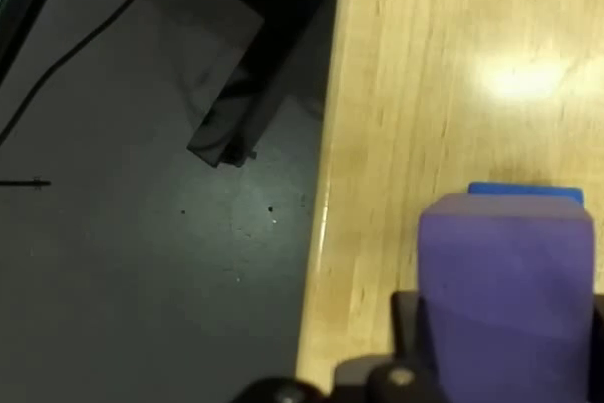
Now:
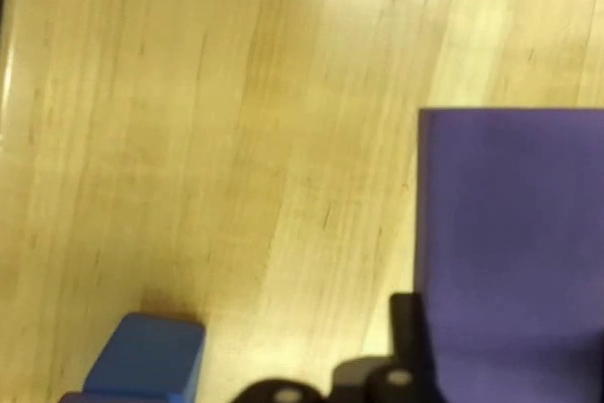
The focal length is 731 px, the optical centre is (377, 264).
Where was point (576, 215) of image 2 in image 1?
moved
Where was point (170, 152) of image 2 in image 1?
[517, 3]
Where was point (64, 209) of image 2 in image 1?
[411, 81]
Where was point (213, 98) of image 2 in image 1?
out of view
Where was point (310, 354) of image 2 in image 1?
out of view
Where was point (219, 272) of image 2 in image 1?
[576, 131]
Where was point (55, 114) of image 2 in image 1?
out of view
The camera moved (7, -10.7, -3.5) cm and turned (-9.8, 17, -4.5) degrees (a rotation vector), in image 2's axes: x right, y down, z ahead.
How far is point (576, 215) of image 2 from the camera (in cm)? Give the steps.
Match in image 1: it moved, so can't triangulate
Depth by eye ≈ 14.8 cm
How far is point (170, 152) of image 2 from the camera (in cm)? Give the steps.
Match in image 1: (517, 3)
Lens distortion: small
Corrected for the turn = (517, 3) rotated by (9.8, -17, 4.5) degrees = (327, -139)
Shift in y = -139 - 152 = -291 px
Pixels from centre = -139 - 264 = -403 px
Depth = (focal length × move down - pixels from centre × move ahead) / shift = (731 × (-10.7) - (-403) × (-3.5)) / (-291) = (-7821.7 - 1410.5) / (-291) = -9232.2 / (-291) = 31.7 cm
